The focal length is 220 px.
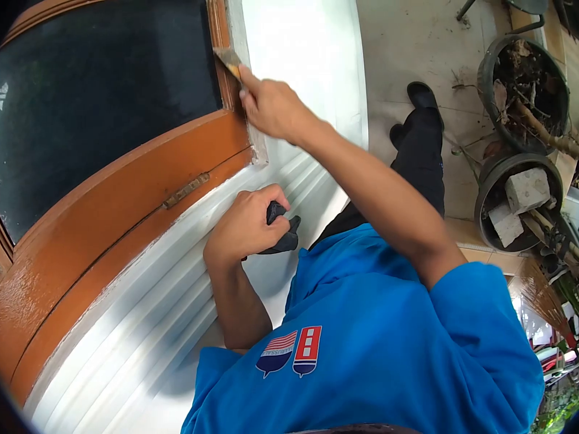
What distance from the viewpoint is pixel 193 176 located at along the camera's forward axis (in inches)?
11.43

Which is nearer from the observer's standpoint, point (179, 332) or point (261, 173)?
point (179, 332)

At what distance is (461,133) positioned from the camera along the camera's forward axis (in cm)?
73.9

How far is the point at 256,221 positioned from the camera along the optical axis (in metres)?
0.27

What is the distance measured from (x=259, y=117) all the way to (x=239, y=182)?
0.12 meters

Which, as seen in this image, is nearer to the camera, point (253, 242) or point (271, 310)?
point (253, 242)

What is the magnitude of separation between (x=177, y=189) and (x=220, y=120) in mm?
125

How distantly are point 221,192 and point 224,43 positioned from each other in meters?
0.24

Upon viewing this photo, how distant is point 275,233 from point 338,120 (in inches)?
18.68

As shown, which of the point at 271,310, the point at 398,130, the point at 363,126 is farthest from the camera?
the point at 398,130

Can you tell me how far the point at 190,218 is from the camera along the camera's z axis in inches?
11.03

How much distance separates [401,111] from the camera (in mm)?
841

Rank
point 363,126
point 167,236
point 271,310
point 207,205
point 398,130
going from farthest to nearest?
point 398,130 → point 363,126 → point 271,310 → point 207,205 → point 167,236

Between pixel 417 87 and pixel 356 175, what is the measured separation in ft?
2.51

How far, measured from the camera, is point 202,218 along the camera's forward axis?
282 millimetres

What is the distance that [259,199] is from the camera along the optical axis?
27.8cm

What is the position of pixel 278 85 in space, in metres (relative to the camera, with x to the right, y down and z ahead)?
(-0.016, -0.170, 0.254)

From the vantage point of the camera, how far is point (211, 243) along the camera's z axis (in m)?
0.27

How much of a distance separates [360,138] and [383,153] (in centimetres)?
38.7

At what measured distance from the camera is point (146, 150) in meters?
0.22

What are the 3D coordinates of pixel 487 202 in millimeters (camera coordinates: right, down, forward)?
(625, -39, 494)

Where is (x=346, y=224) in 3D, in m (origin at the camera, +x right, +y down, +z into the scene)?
(0.153, 0.022, 0.585)

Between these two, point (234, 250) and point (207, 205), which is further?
point (207, 205)
